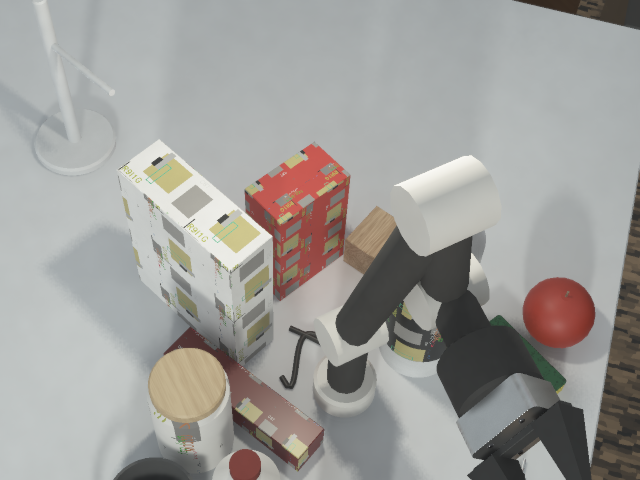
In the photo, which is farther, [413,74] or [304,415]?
[413,74]

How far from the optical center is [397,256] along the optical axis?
2.680ft

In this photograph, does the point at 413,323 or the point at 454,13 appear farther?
the point at 454,13

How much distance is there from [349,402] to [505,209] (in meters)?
0.35

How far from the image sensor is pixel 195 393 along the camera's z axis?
1.04m

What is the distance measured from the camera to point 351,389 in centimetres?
115.9

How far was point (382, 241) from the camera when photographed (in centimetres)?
125.8

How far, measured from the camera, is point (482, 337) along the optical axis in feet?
2.76

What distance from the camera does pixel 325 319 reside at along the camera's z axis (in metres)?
1.06

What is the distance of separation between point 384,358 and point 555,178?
0.35 meters

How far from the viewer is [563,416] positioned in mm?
787

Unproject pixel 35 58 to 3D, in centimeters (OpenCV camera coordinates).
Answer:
(-39.3, -25.1, 146.2)

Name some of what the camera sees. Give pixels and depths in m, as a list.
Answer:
- box [301, 215]: 1.147 m

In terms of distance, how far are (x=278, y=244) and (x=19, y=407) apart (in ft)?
1.12

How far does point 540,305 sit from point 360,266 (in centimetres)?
22.1

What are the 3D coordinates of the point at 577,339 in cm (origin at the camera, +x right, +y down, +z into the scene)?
(29.3, 11.3, 120.2)

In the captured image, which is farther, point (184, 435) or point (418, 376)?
point (418, 376)

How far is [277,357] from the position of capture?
122.6 cm
